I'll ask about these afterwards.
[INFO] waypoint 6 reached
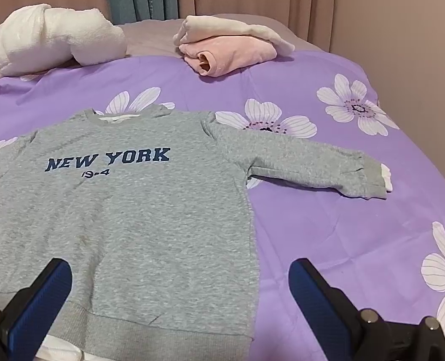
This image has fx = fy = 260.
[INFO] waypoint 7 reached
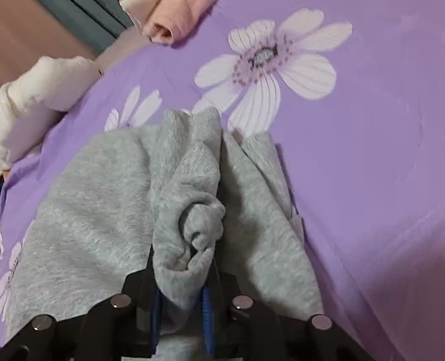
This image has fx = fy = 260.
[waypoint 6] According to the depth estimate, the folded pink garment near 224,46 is 54.0 centimetres from the camera.
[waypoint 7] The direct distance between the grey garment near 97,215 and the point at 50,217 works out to 4.4 centimetres.
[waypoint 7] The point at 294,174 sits 16.8 centimetres from the camera.
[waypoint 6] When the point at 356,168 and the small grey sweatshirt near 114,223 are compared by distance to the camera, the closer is the small grey sweatshirt near 114,223.
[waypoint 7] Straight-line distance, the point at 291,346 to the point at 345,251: 7.0 centimetres.
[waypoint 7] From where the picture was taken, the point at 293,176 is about 16.8 centimetres away.
